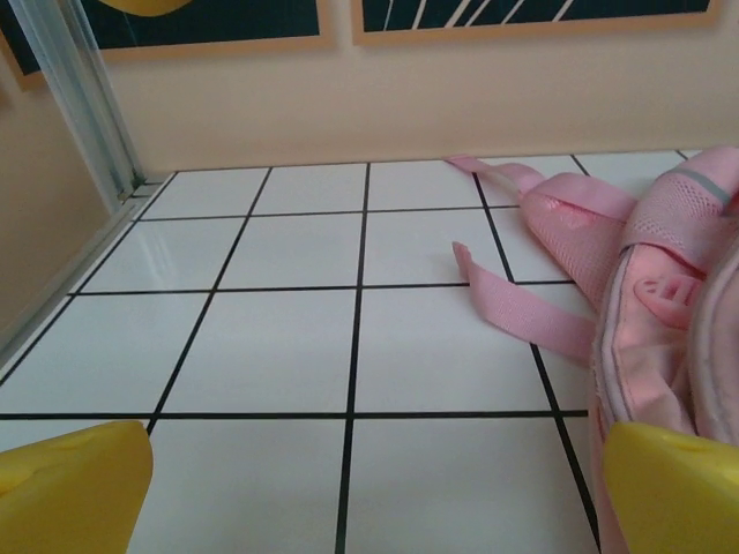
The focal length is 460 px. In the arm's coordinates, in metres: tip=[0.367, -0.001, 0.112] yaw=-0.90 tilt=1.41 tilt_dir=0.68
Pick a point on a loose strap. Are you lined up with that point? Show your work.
Loose strap: at (521, 306)
Where the gripper would land if it went straight down: below the picture
Offset right in the picture ≈ 0.083 m
Offset up in the picture ≈ 0.153 m
Picture right, in the arm's axes = (cos(yaw), sin(yaw)) = (cos(-0.90), sin(-0.90)) = (0.622, -0.783)
Picture up, in the arm's axes = (-sin(yaw), cos(yaw)) = (0.783, 0.622)
Move = offset right × picture right + offset up × picture up = 0.083 × (0.622, -0.783) + 0.153 × (0.783, 0.622) = (0.171, 0.030) m
New position = tip + move = (0.367, -0.001) + (0.171, 0.030) = (0.538, 0.029) m
Distance to move = √(0.171² + 0.030²) = 0.174 m
Lined up (within 0.02 m)? 0.174 ≥ 0.02, so no
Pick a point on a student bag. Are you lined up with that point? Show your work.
Student bag: at (681, 289)
Where the gripper would land if it went straight down: below the picture
Offset right in the picture ≈ 0.151 m
Offset up in the picture ≈ 0.125 m
Picture right, in the arm's axes = (cos(yaw), sin(yaw)) = (cos(-0.90), sin(-0.90)) = (0.622, -0.783)
Picture up, in the arm's axes = (-sin(yaw), cos(yaw)) = (0.783, 0.622)
Move = offset right × picture right + offset up × picture up = 0.151 × (0.622, -0.783) + 0.125 × (0.783, 0.622) = (0.192, -0.040) m
New position = tip + move = (0.367, -0.001) + (0.192, -0.040) = (0.559, -0.041) m
Distance to move = √(0.192² + (-0.040)²) = 0.196 m
Lined up (within 0.02 m)? 0.196 ≥ 0.02, so no
